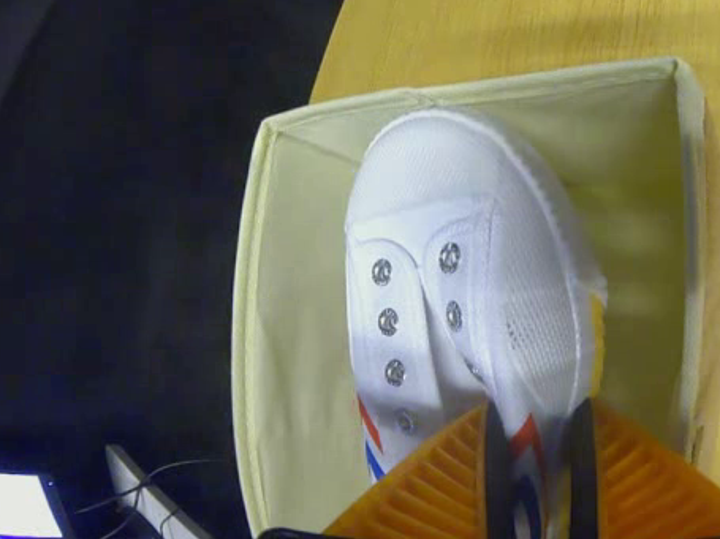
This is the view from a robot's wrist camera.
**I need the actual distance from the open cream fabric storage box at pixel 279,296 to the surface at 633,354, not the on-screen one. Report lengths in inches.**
around 7.9 inches

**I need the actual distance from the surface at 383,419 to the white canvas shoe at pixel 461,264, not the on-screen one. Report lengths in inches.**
around 2.5 inches

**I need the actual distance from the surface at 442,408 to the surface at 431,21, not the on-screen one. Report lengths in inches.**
around 15.1 inches

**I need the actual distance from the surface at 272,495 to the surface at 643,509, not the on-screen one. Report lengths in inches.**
around 8.5 inches

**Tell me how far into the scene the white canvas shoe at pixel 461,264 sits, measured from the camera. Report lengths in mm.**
around 144 millimeters

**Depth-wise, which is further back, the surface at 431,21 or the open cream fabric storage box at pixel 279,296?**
the surface at 431,21

